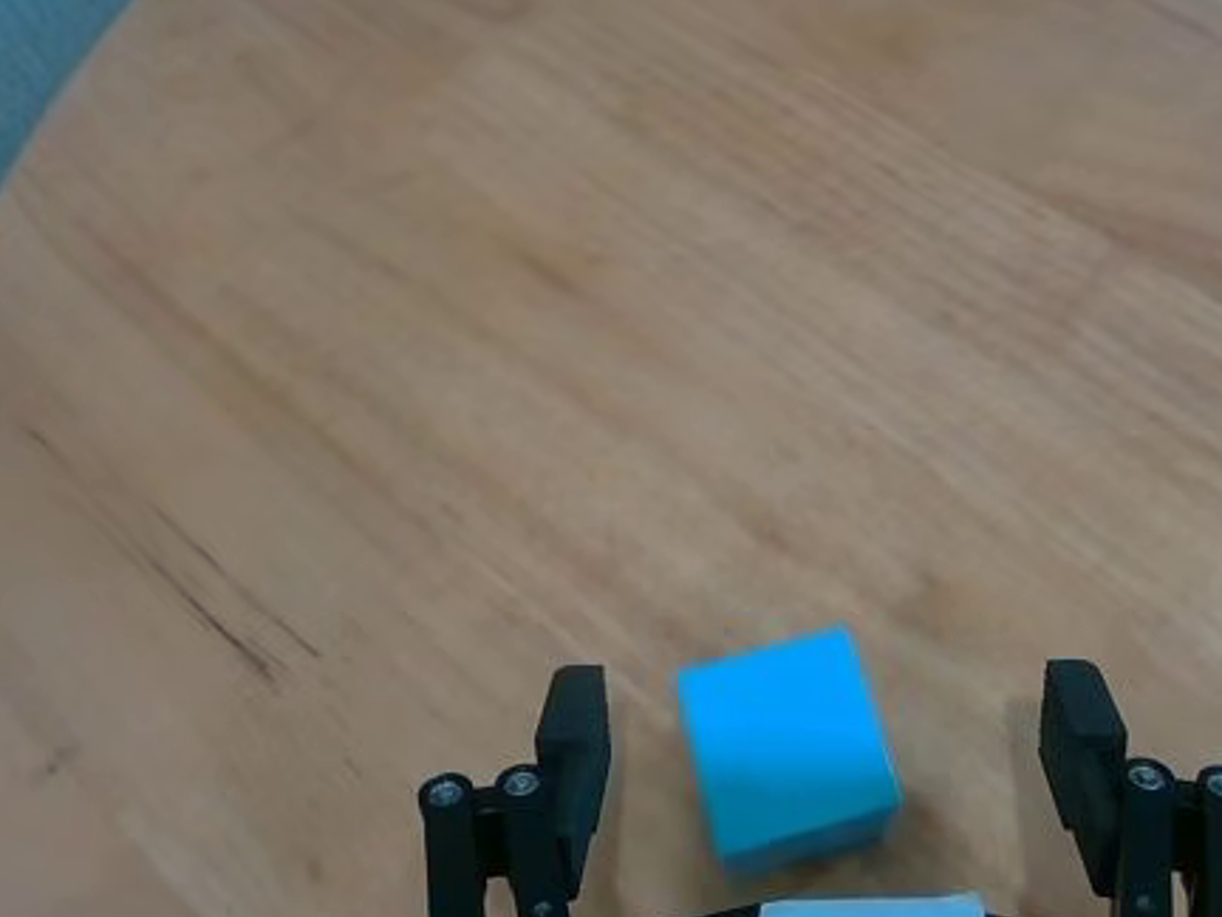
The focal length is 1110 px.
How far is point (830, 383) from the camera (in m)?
0.24
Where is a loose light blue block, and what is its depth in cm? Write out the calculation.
Position in the image: (782, 740)
Edges: (698, 772), (882, 726)
Apparent size = √((882 - 698)² + (772 - 726)²) = 190 px
Actual size ≈ 3.0 cm
Distance = focal length × actual size / apparent size = 1110 × 3.0 / 190 = 17.5 cm
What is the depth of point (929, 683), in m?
0.21
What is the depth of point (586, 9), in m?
0.30
